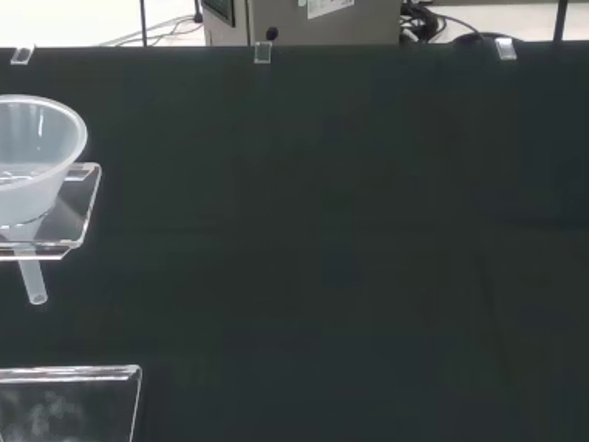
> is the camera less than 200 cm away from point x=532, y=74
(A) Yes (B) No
A
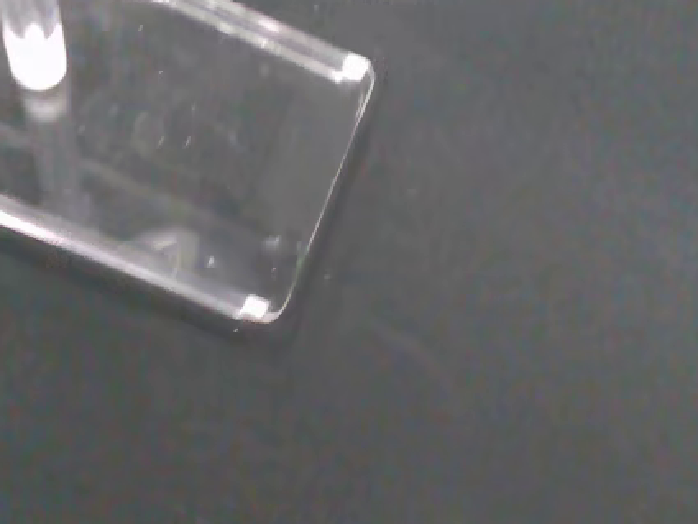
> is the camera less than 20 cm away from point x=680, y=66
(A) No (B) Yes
A
